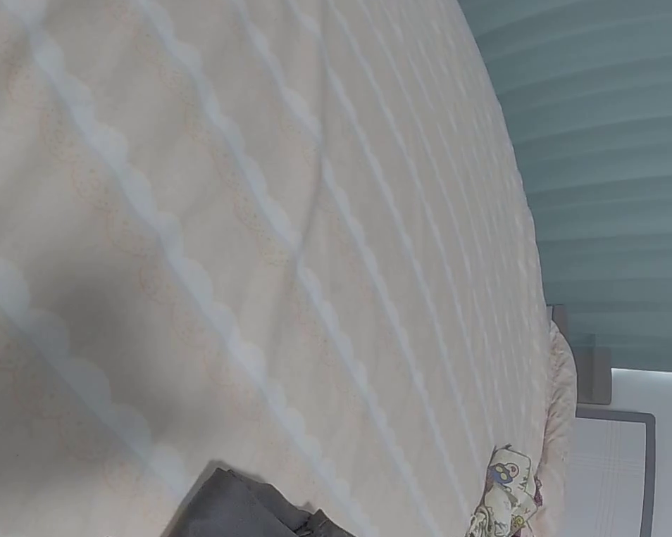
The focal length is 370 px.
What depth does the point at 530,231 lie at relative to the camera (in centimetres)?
109.2

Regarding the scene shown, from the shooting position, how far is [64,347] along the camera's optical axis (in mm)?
124

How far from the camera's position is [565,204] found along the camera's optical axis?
137.0 cm

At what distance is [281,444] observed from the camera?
0.693 ft

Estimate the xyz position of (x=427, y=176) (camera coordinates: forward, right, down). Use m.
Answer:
(0.459, 0.112, -0.115)

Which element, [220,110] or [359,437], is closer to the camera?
[220,110]

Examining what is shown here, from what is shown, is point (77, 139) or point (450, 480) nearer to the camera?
point (77, 139)

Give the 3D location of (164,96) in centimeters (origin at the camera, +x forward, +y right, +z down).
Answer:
(18.6, -8.8, -9.8)

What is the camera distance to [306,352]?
0.794 feet

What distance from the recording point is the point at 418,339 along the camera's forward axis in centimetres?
37.9

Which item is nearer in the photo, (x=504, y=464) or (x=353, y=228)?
(x=353, y=228)

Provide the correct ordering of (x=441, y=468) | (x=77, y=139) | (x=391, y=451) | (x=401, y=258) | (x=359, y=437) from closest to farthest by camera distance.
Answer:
(x=77, y=139) < (x=359, y=437) < (x=391, y=451) < (x=401, y=258) < (x=441, y=468)

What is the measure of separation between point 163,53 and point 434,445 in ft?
1.466

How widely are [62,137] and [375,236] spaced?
252 mm

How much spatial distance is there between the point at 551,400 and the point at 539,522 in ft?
1.343

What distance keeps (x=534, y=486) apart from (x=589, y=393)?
1.164m

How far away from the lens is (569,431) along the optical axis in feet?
3.489

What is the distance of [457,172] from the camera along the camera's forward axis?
0.564 metres

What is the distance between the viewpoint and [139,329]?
0.154 m

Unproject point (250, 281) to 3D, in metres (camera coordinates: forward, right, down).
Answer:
(0.213, -0.050, 0.006)

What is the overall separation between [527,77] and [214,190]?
1.399 m

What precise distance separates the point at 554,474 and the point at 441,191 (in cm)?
95.6

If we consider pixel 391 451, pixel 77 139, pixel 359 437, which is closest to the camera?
pixel 77 139
